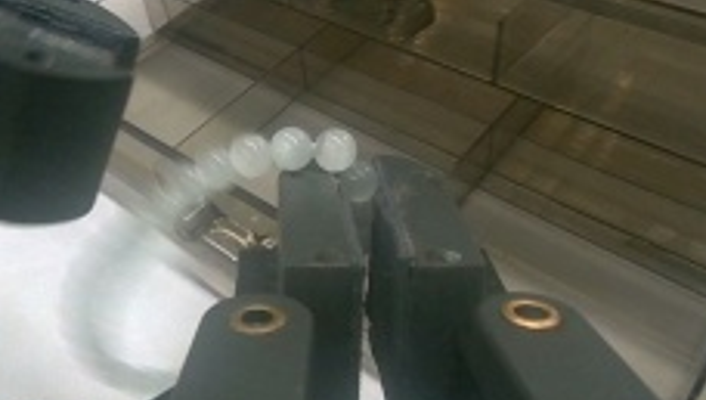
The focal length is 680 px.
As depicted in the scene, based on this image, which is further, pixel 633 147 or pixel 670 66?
pixel 633 147

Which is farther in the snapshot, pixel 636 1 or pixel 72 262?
pixel 72 262

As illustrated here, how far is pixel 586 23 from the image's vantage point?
0.153 m

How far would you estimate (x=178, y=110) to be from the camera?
0.776 ft

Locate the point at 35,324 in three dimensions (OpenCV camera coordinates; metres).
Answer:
(-0.086, 0.034, 0.176)

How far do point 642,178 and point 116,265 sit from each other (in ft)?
0.469

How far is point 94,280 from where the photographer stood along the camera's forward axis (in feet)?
0.609

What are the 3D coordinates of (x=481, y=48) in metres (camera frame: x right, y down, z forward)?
(0.032, -0.038, 0.174)

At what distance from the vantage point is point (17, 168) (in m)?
0.079

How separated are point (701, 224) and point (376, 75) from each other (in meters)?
0.110

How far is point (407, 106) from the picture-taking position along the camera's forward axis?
0.726 ft

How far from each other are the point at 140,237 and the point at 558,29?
0.126 metres

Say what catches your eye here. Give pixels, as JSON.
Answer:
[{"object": "bead string", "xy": [289, 141]}]

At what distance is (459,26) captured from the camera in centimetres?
17.4

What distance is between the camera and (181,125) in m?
0.230

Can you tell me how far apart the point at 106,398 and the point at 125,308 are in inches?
1.06

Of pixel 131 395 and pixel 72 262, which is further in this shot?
pixel 72 262

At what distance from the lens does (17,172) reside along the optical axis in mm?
79
